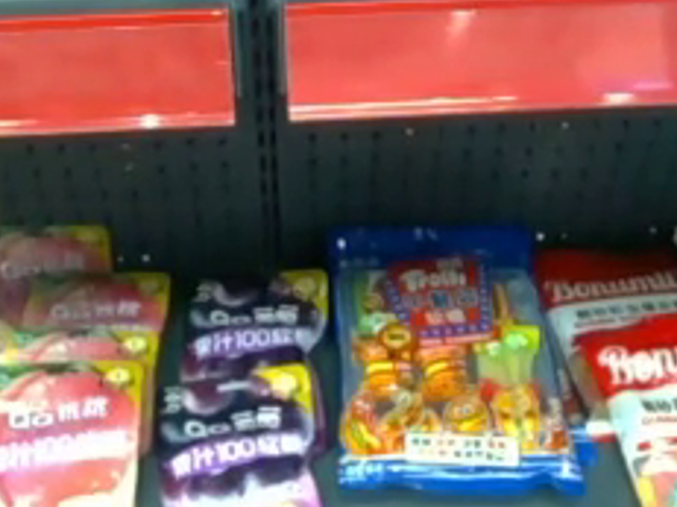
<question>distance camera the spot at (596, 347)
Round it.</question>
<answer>~70 centimeters</answer>
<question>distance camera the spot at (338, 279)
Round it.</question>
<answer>~74 centimeters</answer>
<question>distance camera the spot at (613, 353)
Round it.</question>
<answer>~69 centimeters</answer>
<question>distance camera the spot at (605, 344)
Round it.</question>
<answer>~70 centimeters</answer>
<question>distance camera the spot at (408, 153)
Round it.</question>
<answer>~75 centimeters</answer>
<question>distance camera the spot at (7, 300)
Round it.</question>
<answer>~76 centimeters</answer>
